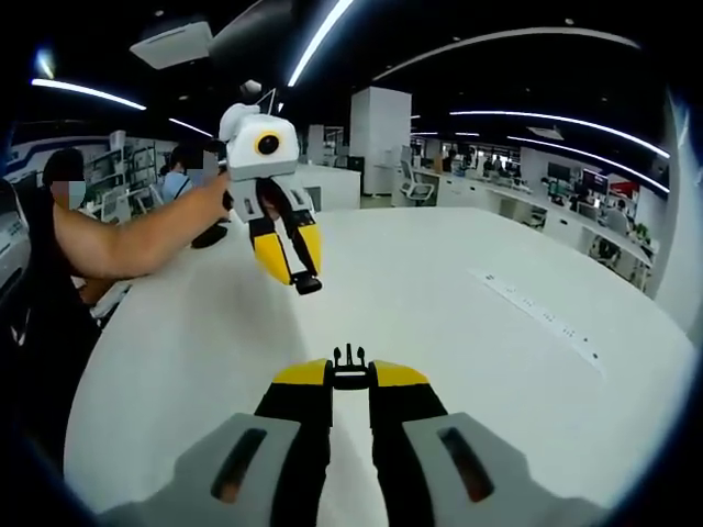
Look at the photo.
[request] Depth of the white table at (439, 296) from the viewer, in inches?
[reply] 11.7 inches.
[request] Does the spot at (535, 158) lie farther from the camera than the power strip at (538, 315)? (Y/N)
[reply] Y.
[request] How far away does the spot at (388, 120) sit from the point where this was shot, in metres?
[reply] 4.151 metres.
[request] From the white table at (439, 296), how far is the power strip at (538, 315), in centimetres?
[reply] 15.9 centimetres.
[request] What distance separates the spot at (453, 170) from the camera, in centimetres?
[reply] 348.9 centimetres.
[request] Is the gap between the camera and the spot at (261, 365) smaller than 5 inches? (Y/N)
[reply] N.
